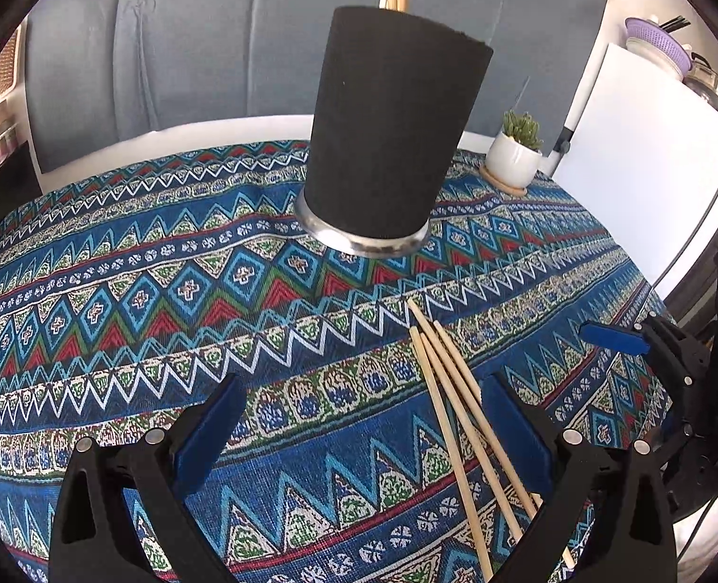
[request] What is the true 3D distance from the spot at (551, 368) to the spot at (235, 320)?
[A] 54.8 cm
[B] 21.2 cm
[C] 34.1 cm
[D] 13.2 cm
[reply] B
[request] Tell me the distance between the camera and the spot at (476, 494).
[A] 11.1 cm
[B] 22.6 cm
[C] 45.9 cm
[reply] A
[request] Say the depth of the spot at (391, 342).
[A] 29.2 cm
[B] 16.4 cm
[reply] B
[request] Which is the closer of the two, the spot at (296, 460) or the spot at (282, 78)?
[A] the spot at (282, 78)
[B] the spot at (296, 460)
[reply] B
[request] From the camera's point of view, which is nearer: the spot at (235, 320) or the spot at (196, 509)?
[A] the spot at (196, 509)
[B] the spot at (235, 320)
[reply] A
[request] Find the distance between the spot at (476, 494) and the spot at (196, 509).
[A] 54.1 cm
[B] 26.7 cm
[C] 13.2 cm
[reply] C
